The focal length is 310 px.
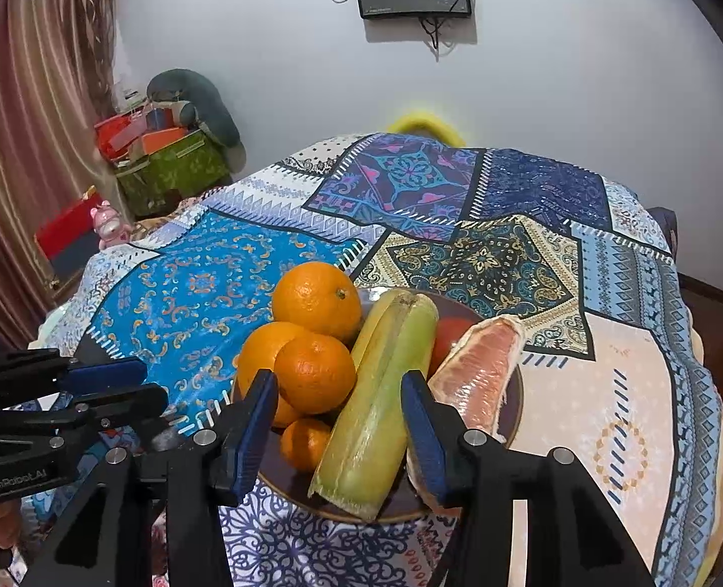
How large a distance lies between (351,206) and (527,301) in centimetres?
24.1

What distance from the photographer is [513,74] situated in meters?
0.811

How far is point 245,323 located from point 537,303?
0.267 m

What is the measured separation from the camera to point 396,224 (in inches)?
14.54

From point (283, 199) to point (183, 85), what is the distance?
1.259 meters

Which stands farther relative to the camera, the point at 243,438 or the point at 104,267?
the point at 104,267

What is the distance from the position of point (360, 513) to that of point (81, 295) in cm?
41.5

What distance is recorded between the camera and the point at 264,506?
5.76 inches

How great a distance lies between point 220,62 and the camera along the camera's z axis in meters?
1.060

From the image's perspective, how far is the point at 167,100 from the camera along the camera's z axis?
3.529 feet

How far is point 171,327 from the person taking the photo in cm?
25.3

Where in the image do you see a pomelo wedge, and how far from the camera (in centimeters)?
[479, 369], 14.3 centimeters

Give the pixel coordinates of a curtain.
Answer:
[5,122]

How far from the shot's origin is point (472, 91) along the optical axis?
919mm

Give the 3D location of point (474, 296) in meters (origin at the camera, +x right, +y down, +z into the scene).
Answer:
(0.103, 0.002, 0.270)

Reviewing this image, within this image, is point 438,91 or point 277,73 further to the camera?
point 277,73

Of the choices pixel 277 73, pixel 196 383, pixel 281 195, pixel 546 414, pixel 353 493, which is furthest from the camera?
pixel 277 73

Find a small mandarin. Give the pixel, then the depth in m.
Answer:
[303, 443], 0.141 m

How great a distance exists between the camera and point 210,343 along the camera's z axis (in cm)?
24.1

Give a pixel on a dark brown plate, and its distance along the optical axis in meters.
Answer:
(514, 413), 0.159 meters

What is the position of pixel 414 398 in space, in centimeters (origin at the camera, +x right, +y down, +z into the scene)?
(1.9, 3.6, 10.2)
